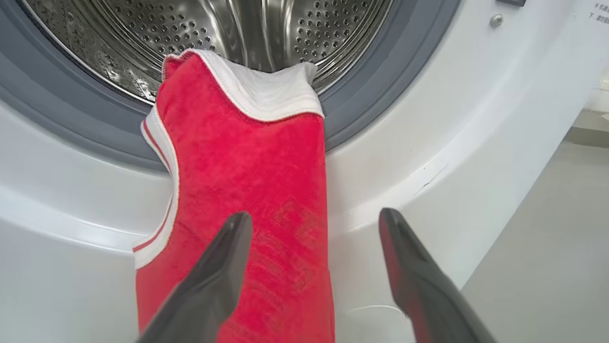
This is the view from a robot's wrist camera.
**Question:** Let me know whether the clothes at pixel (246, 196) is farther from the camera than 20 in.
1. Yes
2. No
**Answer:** 2.

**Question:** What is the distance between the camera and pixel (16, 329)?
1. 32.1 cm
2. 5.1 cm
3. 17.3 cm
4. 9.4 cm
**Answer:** 1.

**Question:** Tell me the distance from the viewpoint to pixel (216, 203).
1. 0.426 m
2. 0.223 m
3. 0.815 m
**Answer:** 2.

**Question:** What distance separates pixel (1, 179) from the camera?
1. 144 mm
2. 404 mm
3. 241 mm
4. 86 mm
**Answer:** 3.

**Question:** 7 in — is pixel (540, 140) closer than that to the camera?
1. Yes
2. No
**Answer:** 2.

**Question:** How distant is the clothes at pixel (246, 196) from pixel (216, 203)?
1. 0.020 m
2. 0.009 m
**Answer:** 1.

